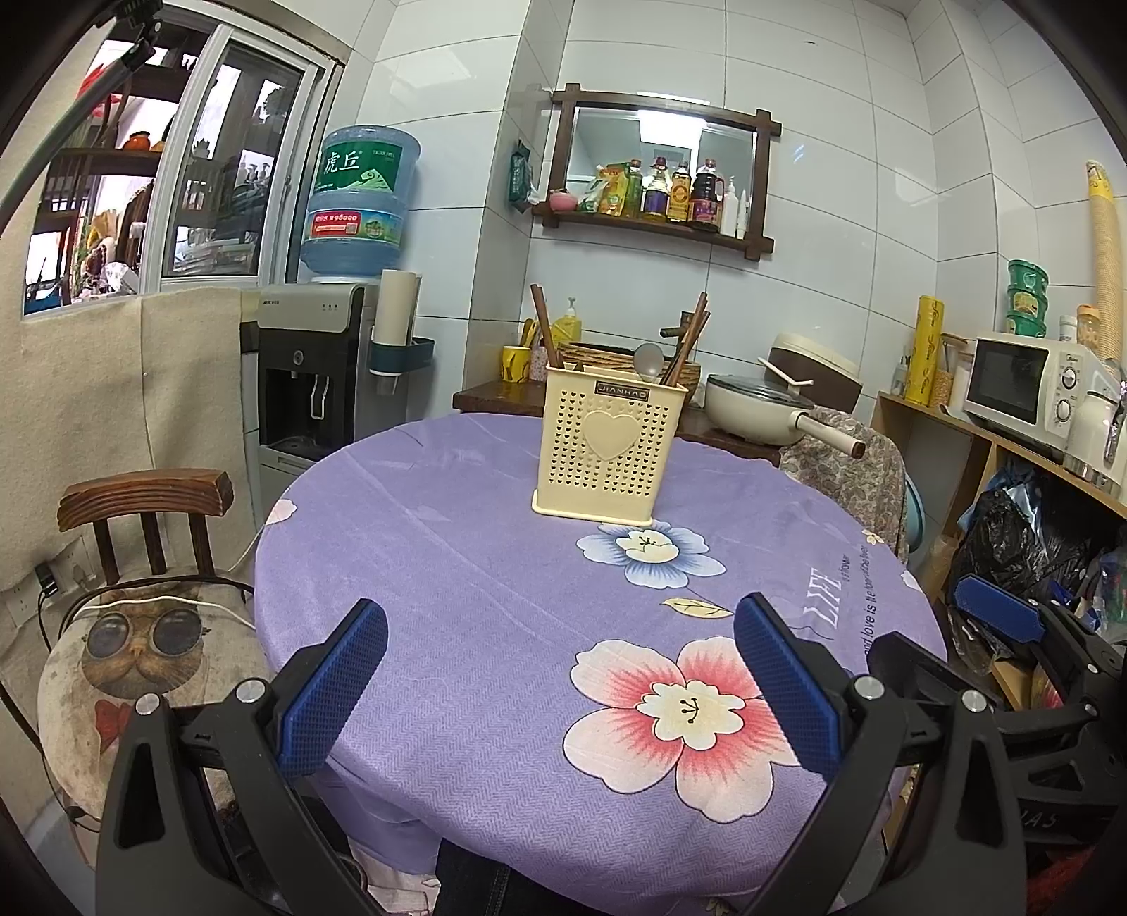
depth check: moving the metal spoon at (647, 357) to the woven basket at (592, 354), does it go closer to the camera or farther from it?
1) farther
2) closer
1
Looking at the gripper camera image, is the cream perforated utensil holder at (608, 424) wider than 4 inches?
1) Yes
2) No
1
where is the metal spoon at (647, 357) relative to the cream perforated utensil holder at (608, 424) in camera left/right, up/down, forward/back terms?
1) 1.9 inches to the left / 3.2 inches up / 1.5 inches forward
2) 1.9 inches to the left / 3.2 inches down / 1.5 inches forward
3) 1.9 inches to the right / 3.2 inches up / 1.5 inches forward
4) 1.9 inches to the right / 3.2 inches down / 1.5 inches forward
3
